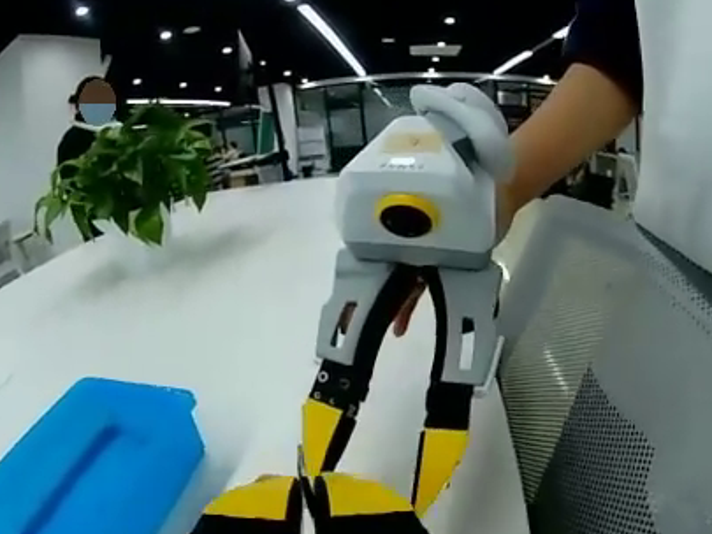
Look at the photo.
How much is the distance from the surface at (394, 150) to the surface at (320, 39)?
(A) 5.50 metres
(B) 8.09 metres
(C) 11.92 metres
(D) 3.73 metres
A
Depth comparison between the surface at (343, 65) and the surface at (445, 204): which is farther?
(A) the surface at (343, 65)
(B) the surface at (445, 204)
A
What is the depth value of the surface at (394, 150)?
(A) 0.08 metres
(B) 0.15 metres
B
